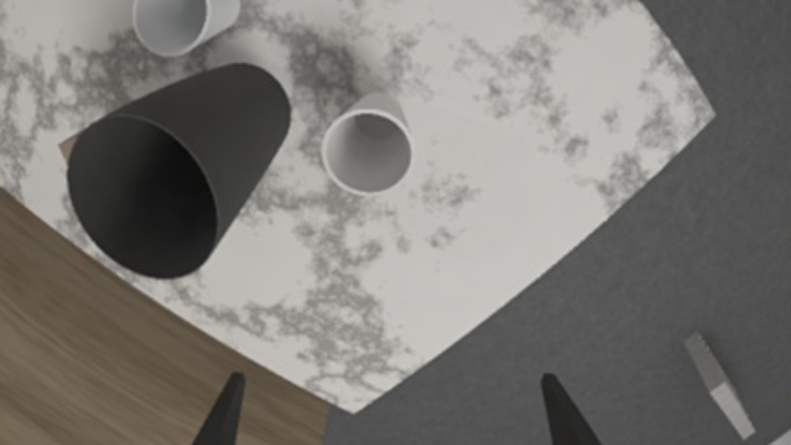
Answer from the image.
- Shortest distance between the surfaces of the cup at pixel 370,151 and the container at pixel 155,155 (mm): 44
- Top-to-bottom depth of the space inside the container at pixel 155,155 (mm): 193
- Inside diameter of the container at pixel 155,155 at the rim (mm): 116
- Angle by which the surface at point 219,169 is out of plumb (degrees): 0
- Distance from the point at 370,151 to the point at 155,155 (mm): 196
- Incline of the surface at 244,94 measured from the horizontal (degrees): 88
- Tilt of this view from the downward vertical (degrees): 30
